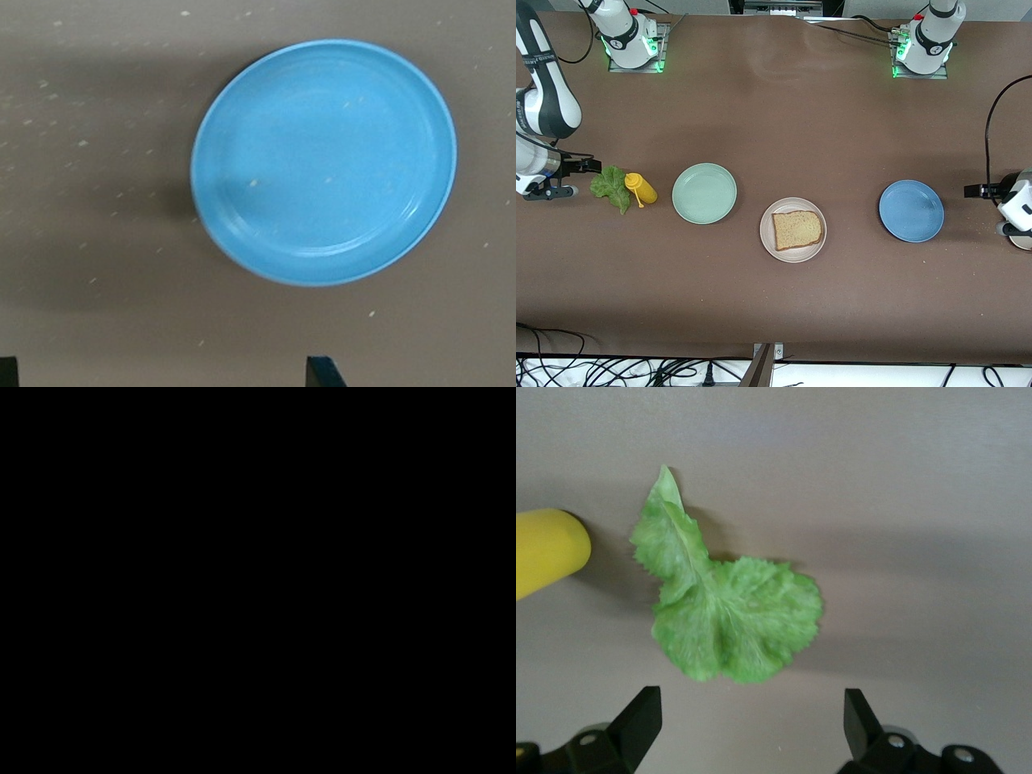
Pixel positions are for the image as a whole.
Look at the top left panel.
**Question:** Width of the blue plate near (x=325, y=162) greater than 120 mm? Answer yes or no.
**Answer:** Yes

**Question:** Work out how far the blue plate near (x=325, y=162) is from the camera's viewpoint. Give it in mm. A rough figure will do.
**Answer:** 384 mm from the camera.

